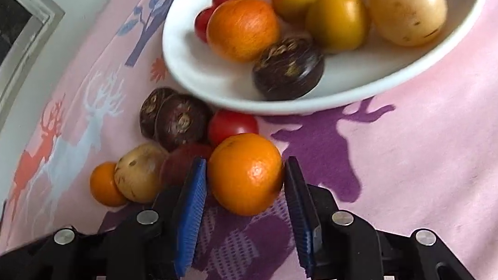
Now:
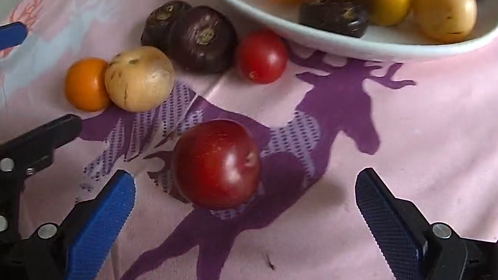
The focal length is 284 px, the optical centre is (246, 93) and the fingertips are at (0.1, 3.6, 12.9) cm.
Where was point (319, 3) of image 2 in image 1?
[263, 66]
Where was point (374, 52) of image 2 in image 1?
[331, 103]
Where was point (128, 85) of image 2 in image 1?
[132, 186]
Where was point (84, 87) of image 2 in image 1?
[105, 189]
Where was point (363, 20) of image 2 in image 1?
[312, 67]
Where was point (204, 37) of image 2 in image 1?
[182, 124]
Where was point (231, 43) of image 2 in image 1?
[206, 122]
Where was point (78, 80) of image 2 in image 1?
[100, 183]
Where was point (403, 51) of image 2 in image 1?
[364, 92]
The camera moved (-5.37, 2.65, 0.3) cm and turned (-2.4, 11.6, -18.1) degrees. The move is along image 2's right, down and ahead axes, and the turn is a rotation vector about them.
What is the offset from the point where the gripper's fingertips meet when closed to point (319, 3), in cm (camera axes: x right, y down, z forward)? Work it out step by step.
In image 1: (263, 66)
Lens distortion: small
Corrected for the turn = (263, 66) rotated by (2.4, -11.6, 18.1) degrees = (216, 52)
Disparity in x = 216 − 319 = -103 px
Pixels from centre = 216 − 246 = -30 px
Depth = (focal length × move right − pixels from centre × move ahead) / disparity = (284 × (-5.37) − (-30) × 0.3) / (-103) = (-1525.08 − (-9)) / (-103) = -1516.08 / (-103) = 14.7 cm
Right of the camera ≈ 4.0 cm
Down from the camera ≈ -4.9 cm
From the fingertips = (right, down, depth) − fingertips = (4.0, -4.9, 14.7) − (0.1, 3.6, 12.9) = (3.9, -8.5, 1.8) cm
Would closing now pinch that exact spot? no
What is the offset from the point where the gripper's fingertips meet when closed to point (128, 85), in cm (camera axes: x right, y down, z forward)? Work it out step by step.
In image 1: (132, 186)
Lens distortion: too large to triangulate
Depth by eye ≈ 13.9 cm
Right of the camera ≈ -6.1 cm
Down from the camera ≈ -0.4 cm
From the fingertips = (right, down, depth) − fingertips = (-6.1, -0.4, 13.9) − (0.1, 3.6, 12.9) = (-6.2, -4.0, 1.0) cm
Would closing now pinch that exact spot? no
